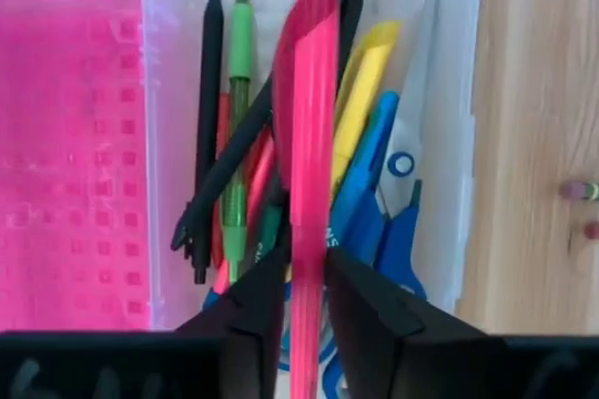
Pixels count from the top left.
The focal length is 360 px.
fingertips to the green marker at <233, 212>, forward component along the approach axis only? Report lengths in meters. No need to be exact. 0.06 meters or so.
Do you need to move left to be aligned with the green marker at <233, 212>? yes
